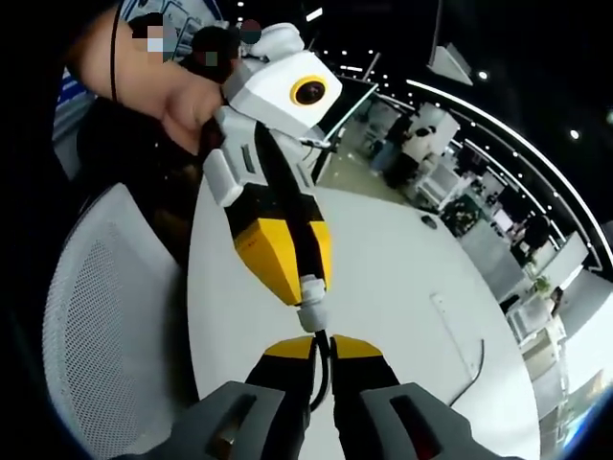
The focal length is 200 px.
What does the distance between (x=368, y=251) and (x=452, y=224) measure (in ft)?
8.255

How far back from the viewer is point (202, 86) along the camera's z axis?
0.342 feet

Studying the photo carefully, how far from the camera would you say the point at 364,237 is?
0.563m

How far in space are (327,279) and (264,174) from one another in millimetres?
72

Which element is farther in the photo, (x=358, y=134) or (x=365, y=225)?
(x=358, y=134)

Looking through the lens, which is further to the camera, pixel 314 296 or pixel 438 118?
pixel 438 118

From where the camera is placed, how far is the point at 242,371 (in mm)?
219

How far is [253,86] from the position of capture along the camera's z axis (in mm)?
94

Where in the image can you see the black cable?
(323,359)

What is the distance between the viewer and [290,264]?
102 millimetres

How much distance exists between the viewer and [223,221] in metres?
0.393

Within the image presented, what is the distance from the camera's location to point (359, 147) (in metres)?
4.457

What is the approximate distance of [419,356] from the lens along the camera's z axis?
0.336 metres

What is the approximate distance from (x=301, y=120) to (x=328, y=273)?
0.378 ft

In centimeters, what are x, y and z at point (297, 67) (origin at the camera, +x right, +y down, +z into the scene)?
(-1.2, -11.1, 9.7)

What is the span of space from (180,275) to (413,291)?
53.5cm

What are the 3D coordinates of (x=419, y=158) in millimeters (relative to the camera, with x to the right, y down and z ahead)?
(1767, -1369, 2972)

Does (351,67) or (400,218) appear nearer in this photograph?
(400,218)
